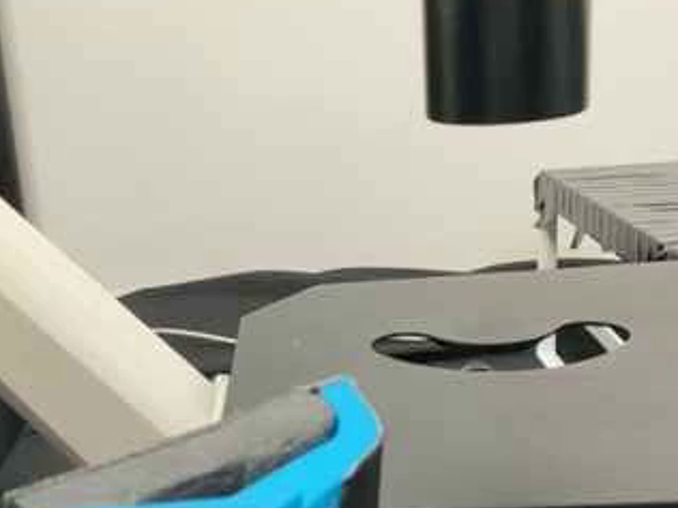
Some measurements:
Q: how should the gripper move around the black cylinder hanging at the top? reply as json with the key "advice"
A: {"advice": "move slowly and keep clear so you don't bump it"}
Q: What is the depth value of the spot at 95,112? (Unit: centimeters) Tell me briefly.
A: The spot at 95,112 sits 107.4 centimeters from the camera.
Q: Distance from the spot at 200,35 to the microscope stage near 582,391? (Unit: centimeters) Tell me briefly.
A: The estimated distance from the spot at 200,35 to the microscope stage near 582,391 is 85.9 centimeters.
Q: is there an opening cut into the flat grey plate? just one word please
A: yes
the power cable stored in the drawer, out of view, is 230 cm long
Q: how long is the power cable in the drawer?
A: 230 cm
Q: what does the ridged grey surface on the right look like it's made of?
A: woven cord or strips
